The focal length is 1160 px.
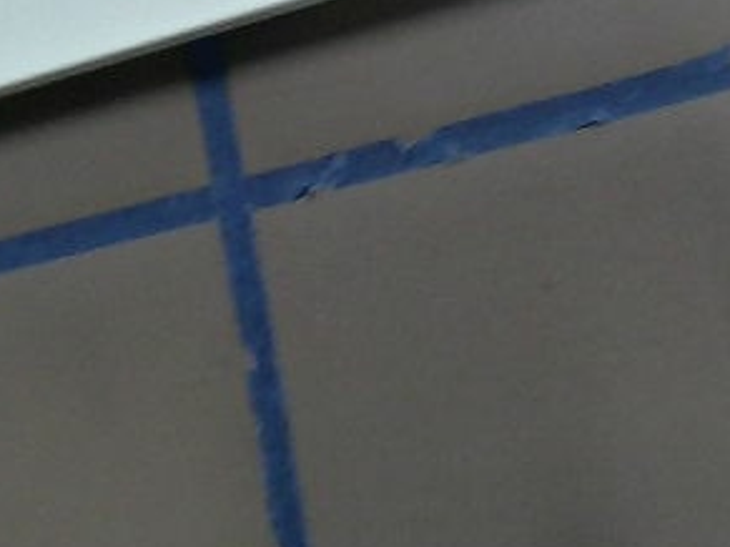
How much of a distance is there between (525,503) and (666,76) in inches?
4.47

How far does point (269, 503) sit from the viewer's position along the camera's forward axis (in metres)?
0.310

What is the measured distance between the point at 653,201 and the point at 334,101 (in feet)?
0.287

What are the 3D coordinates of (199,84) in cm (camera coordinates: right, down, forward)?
(-4.6, -5.3, 32.3)

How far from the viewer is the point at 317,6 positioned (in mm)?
318

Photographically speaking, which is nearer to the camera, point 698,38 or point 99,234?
point 698,38

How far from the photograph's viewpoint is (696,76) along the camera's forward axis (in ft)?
0.972

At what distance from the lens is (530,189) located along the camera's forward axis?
0.992ft

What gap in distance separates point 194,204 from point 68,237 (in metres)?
0.039

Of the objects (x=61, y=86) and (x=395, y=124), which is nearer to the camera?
(x=395, y=124)

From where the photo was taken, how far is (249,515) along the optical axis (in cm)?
31.0

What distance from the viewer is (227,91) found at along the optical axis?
0.321m

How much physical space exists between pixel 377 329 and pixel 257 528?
62 mm

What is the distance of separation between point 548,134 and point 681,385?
71mm

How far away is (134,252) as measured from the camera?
0.323 metres

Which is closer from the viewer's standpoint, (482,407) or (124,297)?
(482,407)

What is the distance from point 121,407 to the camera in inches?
12.60

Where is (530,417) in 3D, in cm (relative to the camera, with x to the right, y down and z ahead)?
(4.2, 3.7, 29.8)

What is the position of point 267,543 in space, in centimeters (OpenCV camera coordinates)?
(-2.6, 7.2, 30.9)

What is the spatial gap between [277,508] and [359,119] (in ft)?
0.350

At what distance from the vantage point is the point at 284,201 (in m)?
0.315
